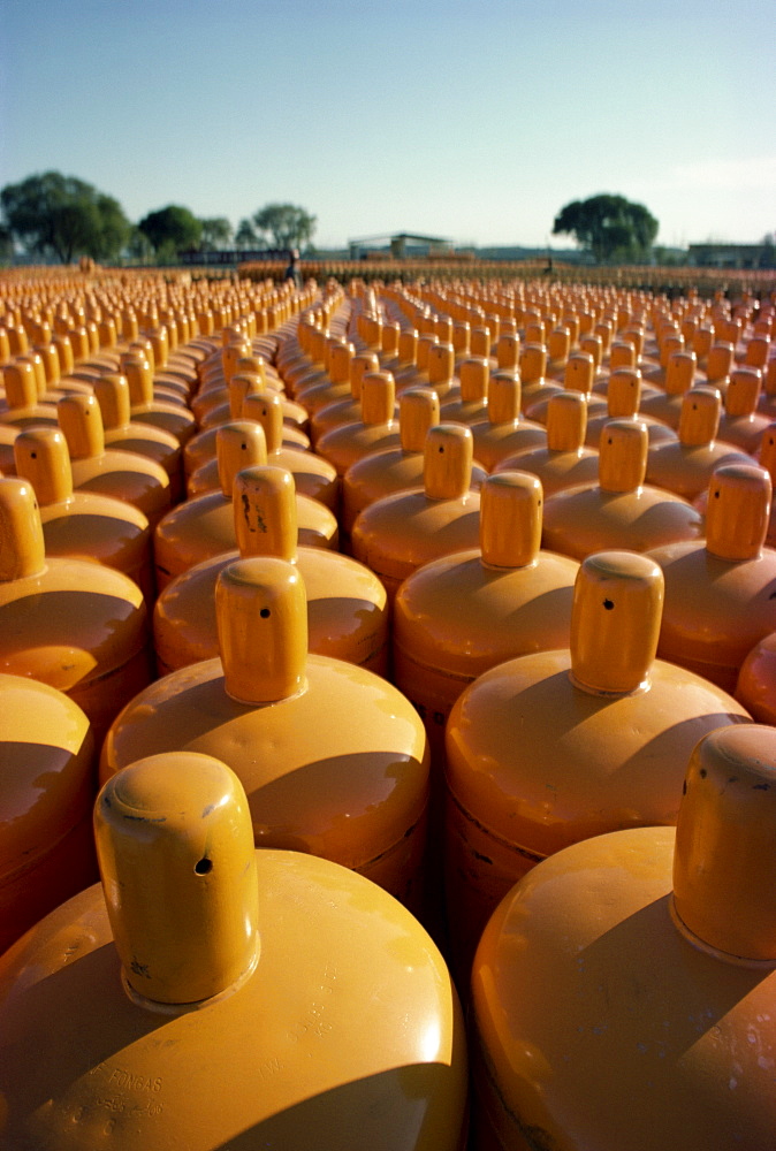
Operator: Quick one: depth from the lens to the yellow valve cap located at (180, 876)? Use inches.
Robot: 33.9 inches.
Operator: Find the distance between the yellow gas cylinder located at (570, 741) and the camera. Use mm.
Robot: 948 millimeters.
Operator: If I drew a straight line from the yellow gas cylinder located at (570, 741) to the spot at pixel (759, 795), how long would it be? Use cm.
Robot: 17.1 centimeters.
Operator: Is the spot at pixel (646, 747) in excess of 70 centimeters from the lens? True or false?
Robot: True.
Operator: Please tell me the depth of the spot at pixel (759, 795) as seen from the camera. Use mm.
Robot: 864 millimeters.
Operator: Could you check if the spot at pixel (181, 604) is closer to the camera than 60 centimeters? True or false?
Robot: False.
